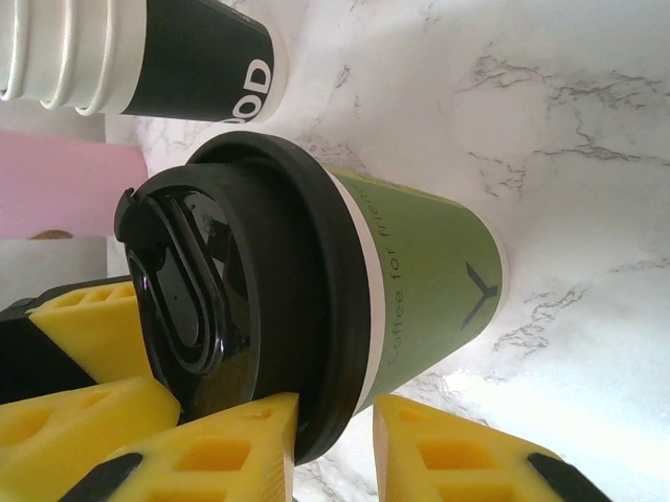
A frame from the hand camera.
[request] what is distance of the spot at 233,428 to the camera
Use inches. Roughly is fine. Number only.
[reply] 3
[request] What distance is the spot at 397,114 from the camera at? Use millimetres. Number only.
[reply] 205
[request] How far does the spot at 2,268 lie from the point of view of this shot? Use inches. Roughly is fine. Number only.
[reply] 21
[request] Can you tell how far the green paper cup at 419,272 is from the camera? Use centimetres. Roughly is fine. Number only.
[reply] 11
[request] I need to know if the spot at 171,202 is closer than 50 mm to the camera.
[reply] no
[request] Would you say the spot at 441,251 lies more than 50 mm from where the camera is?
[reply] yes
